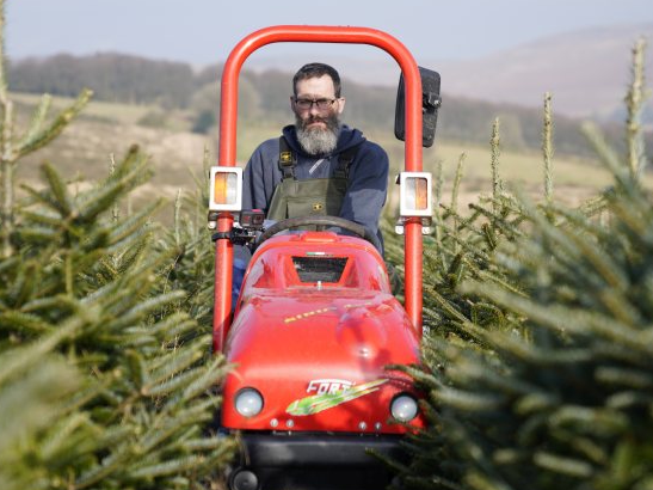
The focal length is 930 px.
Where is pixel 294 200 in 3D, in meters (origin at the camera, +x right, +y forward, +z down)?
(-0.22, 6.39, -0.31)

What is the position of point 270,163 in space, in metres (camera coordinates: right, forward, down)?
(-0.40, 6.70, -0.59)

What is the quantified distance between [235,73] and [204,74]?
6251cm

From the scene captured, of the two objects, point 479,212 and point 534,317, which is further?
point 479,212

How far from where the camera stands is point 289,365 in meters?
3.68

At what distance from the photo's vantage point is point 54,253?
3121mm

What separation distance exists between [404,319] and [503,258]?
4.33ft

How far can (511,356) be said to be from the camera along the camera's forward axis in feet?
9.88

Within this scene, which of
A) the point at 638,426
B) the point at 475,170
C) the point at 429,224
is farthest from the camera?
the point at 475,170

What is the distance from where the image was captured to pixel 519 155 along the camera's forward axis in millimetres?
50003

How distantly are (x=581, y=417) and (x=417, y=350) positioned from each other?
65.5 inches

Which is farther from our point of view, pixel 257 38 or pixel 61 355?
pixel 257 38

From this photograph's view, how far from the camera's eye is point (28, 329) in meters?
2.96

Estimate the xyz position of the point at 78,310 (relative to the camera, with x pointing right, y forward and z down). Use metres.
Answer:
(-0.78, 2.93, 0.20)

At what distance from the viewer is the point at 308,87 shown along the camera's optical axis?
21.8 feet

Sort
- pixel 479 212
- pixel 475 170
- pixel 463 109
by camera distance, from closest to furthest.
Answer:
pixel 479 212
pixel 475 170
pixel 463 109

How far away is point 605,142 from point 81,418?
1729mm

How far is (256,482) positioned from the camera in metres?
3.55

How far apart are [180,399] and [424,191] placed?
6.75 feet

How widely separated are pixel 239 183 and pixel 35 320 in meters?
1.94

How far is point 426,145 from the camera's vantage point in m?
5.30

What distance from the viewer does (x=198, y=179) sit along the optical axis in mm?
10055

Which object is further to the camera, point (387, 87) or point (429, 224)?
point (387, 87)
